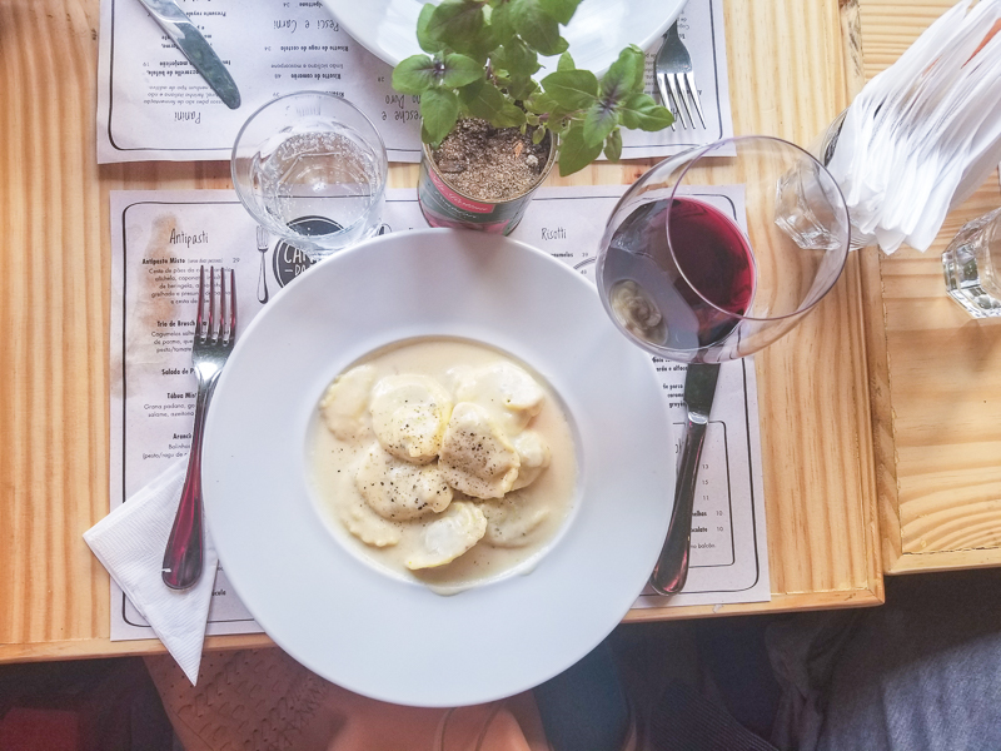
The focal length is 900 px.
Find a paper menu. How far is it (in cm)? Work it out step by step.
Pixel: (230, 240)
Endpoints: (115, 306), (756, 456)
Apparent size = sqrt((756 - 115)**2 + (456 - 306)**2) = 658 px
True size ~ 43.0 cm
Distance from the camera = focal length * true size / apparent size = 900 * 43.0 / 658 = 58.8 cm
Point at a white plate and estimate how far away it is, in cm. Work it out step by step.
Pixel: (376, 602)
Endpoints: (421, 704), (451, 230)
Apparent size = sqrt((451 - 421)**2 + (704 - 230)**2) = 475 px
True size ~ 29.0 cm
Distance from the camera = focal length * true size / apparent size = 900 * 29.0 / 475 = 54.9 cm
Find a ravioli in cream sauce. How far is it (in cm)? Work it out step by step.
Pixel: (444, 462)
Endpoints: (319, 404), (567, 515)
Apparent size = sqrt((567 - 319)**2 + (515 - 404)**2) = 272 px
True size ~ 17.0 cm
Distance from the camera = focal length * true size / apparent size = 900 * 17.0 / 272 = 56.2 cm
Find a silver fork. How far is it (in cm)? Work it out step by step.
Pixel: (207, 376)
Endpoints: (179, 588), (222, 270)
Apparent size = sqrt((222 - 179)**2 + (588 - 270)**2) = 321 px
True size ~ 20.3 cm
Distance from the camera = focal length * true size / apparent size = 900 * 20.3 / 321 = 56.9 cm
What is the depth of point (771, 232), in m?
0.551
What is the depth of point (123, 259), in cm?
58.0
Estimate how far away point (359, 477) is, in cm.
55.9
